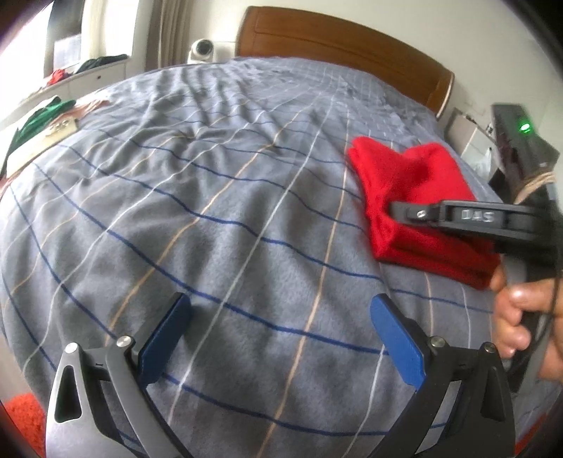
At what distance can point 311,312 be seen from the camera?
0.109 meters

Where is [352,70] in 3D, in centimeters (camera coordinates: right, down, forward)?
(46.7, -103.9, 104.1)

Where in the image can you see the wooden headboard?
(338, 46)

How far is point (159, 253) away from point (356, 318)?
120 millimetres

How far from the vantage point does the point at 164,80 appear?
1.327ft

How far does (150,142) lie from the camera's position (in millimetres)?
187

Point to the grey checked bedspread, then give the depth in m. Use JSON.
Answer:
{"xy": [211, 211], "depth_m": 0.146}

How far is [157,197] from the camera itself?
14.0 centimetres

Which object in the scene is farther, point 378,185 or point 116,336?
point 378,185

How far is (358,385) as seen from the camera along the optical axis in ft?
0.283

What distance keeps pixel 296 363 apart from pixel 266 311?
0.102 ft

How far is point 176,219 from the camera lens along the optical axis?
132 mm

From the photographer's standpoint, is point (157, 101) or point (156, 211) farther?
point (157, 101)

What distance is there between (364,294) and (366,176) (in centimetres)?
13.8

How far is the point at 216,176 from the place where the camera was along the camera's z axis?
175mm

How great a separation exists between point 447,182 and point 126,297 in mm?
328

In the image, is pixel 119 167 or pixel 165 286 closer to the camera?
pixel 165 286

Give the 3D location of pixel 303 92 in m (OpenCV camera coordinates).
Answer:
(0.075, -0.432, 0.564)

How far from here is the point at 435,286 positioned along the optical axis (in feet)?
0.462
